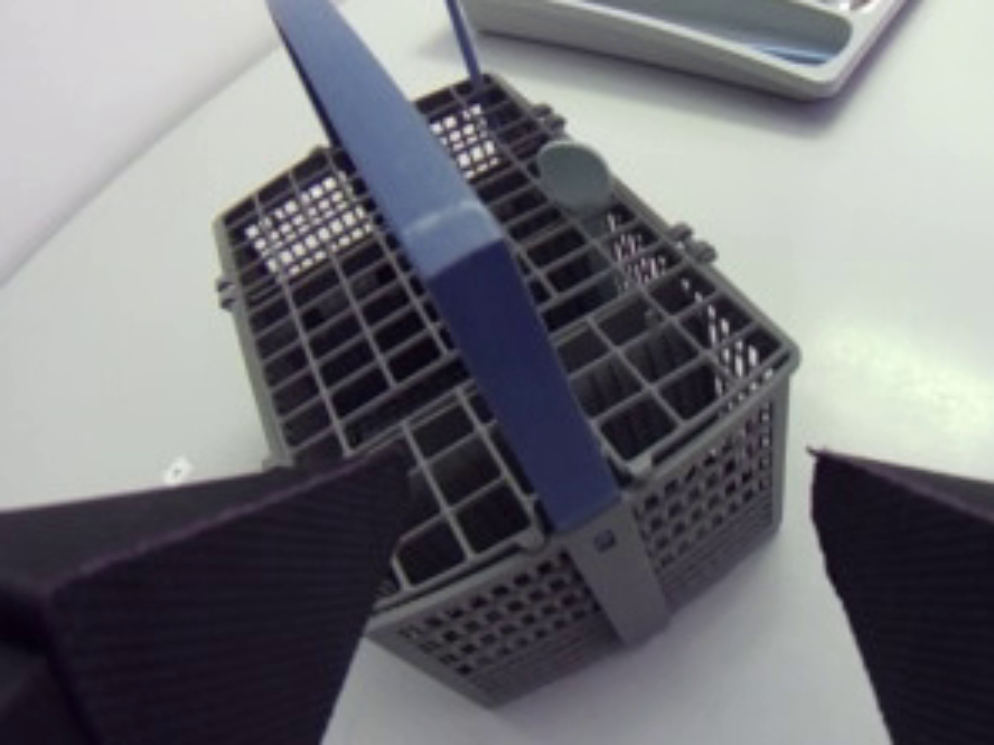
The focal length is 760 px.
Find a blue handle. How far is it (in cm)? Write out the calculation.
Location: (448, 229)
Opposite edges: (410, 263), (491, 216)
Size in the image = sqrt((491 - 410)^2 + (263 - 216)^2) = 94 px
Physical size: about 1.7 cm
Distance from the camera = focal length * physical size / size in the image = 760 * 1.7 / 94 = 13.7 cm
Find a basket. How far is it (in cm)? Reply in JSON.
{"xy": [538, 578], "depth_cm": 20.1}
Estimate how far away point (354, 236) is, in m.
0.27
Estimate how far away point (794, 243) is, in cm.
40.1
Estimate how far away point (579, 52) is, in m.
0.58
